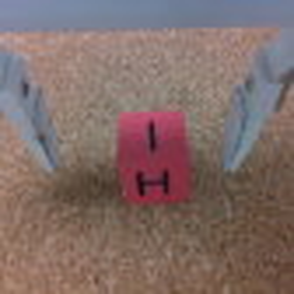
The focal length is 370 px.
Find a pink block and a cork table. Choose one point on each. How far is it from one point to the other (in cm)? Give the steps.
Pink block: pixel (155, 159), depth ≈ 16.2 cm
Cork table: pixel (71, 246), depth ≈ 18.6 cm
Gap across the image ≈ 6.1 cm
Depth gap = 18.6 - 16.2 = 2.4 cm
Distance = √(gap across the image² + depth gap²) = √(6.1² + 2.4²) = 6.6 cm
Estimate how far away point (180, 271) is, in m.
0.17
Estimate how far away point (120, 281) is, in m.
0.17
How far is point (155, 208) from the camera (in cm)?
19.8
